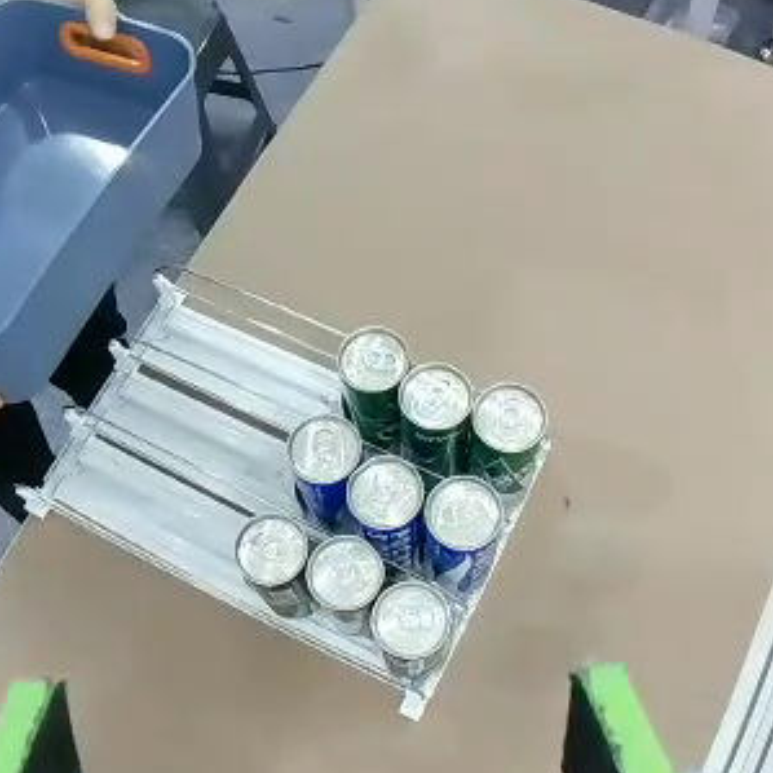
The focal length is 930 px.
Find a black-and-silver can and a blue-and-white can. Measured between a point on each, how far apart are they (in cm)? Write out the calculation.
Black-and-silver can: pixel (275, 541), depth ≈ 62.6 cm
Blue-and-white can: pixel (464, 508), depth ≈ 60.2 cm
Offset in the image plane ≈ 12.7 cm
Depth offset = 62.6 - 60.2 = 2.4 cm
Total distance = √(offset in the image plane² + depth offset²) = √(12.7² + 2.4²) = 12.9 cm
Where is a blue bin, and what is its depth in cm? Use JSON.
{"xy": [3, 192], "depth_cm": 67.6}
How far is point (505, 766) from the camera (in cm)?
66.1
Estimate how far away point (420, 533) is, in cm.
64.5
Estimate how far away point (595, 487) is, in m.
0.74
